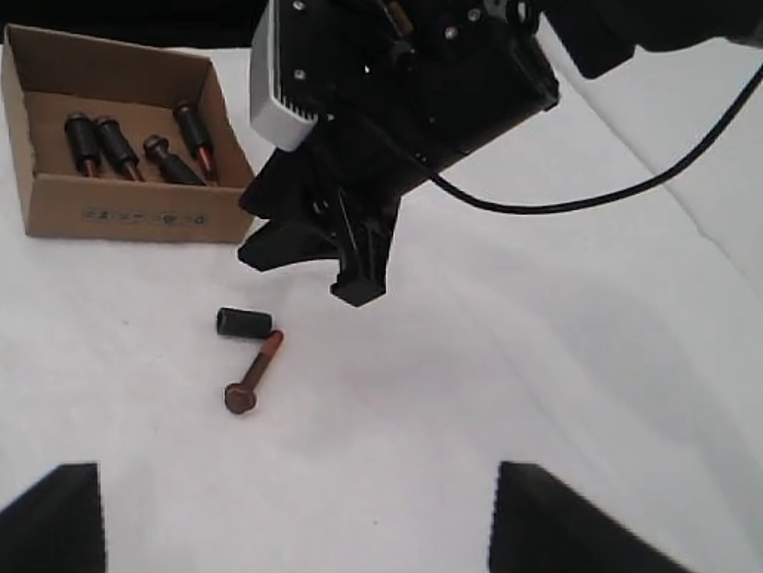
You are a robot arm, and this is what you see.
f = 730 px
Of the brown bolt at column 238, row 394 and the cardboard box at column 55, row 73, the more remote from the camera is the cardboard box.
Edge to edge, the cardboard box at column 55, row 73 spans 15 centimeters.
